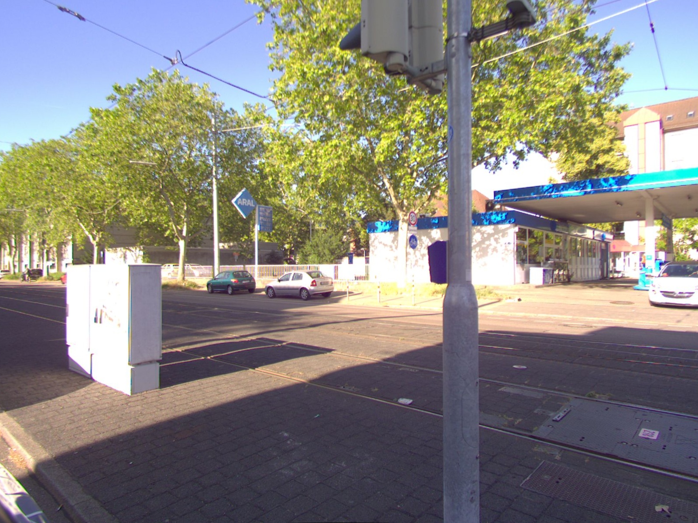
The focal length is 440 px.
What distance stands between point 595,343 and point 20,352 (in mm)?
9767

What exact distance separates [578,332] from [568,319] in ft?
13.7

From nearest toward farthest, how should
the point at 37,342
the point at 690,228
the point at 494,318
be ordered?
the point at 37,342, the point at 494,318, the point at 690,228

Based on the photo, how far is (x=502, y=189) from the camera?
2290 centimetres

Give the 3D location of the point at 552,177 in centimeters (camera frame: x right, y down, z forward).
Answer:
(2447, -979, 5258)

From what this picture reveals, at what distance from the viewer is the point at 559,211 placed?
88.7 ft

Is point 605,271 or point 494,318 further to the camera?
point 605,271

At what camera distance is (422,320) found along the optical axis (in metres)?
11.6

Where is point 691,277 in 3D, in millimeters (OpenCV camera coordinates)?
(11305, 524, 14522)

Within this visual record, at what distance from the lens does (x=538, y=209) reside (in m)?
26.0

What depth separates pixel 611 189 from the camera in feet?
64.9

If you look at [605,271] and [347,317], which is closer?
[347,317]

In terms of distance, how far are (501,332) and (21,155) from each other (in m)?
56.4

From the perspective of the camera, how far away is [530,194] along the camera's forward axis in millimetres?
22112

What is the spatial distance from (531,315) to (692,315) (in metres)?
4.32

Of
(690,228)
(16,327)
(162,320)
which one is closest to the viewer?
(162,320)

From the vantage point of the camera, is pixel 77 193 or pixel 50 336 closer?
pixel 50 336

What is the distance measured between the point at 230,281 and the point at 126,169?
36.6 feet

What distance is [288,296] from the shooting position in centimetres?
2214

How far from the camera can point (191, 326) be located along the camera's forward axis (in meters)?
10.3

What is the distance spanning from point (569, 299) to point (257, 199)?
76.7ft

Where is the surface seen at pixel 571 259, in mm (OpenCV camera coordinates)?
(16004, -147, 31459)

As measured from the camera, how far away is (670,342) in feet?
25.5
